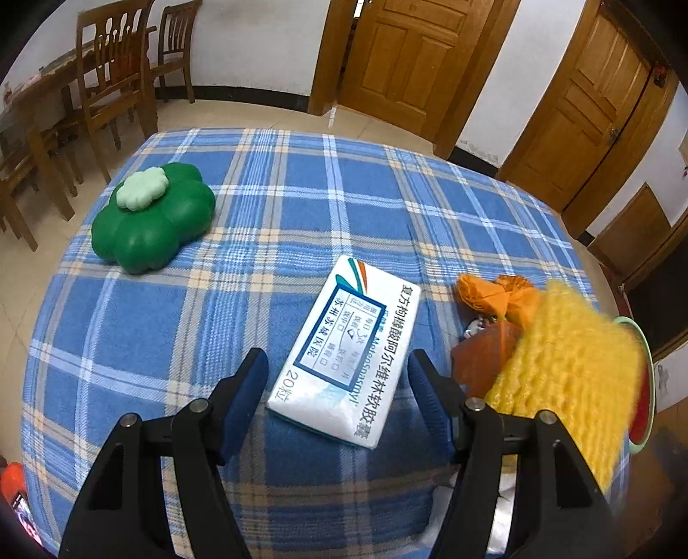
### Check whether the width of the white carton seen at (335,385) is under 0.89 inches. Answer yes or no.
No.

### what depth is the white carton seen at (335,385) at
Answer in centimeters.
10.5 centimeters.

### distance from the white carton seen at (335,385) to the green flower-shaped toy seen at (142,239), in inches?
5.2 inches.

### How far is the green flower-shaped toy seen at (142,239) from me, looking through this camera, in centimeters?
12.0 centimeters.

